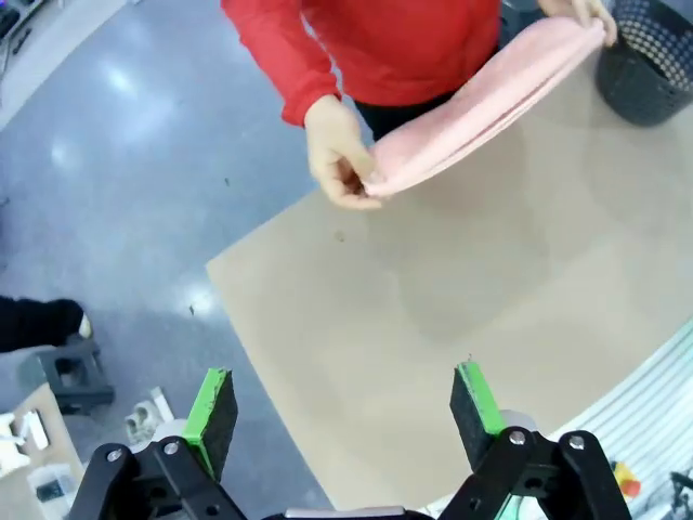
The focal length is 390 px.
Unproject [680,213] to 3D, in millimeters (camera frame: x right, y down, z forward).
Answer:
(674, -105, 579)

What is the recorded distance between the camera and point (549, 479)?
89mm

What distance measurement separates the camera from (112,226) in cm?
188.1

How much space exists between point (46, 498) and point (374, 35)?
1548mm

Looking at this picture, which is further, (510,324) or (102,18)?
(102,18)

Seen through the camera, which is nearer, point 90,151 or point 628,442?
point 628,442

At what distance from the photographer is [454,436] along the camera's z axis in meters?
0.609

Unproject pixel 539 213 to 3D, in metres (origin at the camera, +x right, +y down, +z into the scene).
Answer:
(0.346, -0.093, 0.640)

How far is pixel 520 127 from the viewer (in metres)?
0.670

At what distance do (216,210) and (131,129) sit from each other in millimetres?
868

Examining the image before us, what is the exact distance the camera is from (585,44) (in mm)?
380

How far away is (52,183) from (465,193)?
2.607 meters

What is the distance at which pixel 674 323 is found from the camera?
1.818 feet

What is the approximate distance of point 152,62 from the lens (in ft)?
6.704

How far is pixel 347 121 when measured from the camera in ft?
1.324

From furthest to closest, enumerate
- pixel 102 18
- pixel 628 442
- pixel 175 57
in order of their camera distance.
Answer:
pixel 102 18, pixel 175 57, pixel 628 442

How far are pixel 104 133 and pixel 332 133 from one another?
229.6 centimetres
